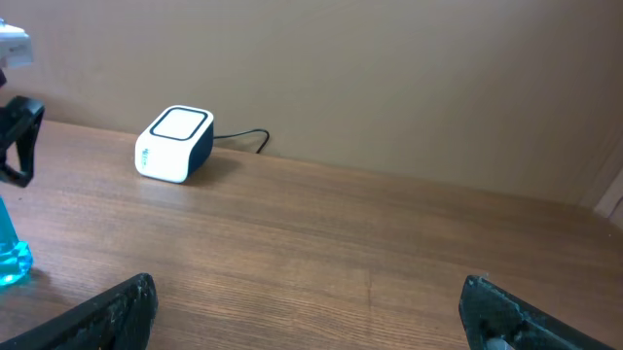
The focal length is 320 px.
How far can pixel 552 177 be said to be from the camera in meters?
0.623

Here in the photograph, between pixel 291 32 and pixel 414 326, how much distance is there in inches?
18.93

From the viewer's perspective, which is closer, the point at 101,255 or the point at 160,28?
the point at 101,255

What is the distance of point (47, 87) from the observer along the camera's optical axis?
0.623 metres

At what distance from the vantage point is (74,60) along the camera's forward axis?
0.597 metres

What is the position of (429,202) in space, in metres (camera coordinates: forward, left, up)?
(0.558, -0.214, -0.051)

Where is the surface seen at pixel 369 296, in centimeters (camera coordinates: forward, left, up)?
(33.9, -6.5, -13.2)

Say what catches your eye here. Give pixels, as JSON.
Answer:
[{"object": "black cable", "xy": [264, 134]}]

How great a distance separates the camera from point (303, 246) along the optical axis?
39.8 cm

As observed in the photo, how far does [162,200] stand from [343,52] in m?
0.383

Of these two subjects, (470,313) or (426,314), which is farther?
(426,314)

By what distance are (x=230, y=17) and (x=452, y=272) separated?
0.528m

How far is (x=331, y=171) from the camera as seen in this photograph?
2.012 ft

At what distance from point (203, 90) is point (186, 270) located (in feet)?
1.256

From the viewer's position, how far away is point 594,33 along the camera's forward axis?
0.513m

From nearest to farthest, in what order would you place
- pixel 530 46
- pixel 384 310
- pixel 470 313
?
1. pixel 470 313
2. pixel 384 310
3. pixel 530 46

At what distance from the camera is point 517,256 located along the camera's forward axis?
44.9 cm

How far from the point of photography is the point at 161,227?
0.389 meters
